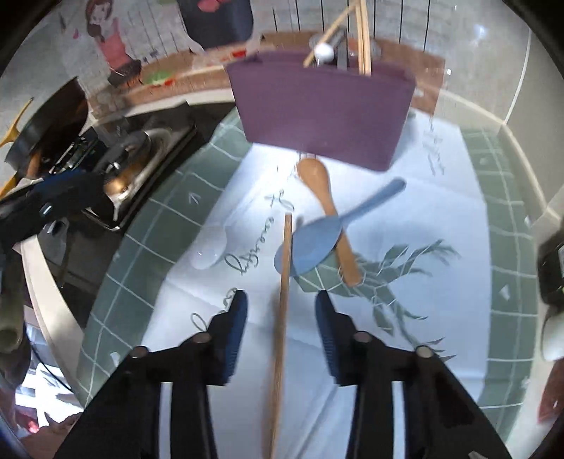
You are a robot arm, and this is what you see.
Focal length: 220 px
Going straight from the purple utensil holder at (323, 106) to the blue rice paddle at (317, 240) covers 4.9 inches.
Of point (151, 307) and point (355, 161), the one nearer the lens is point (151, 307).
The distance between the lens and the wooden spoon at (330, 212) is 7.4 inches.
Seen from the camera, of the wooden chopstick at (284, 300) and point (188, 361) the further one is the wooden chopstick at (284, 300).
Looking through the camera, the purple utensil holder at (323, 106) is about 6.7 inches away.
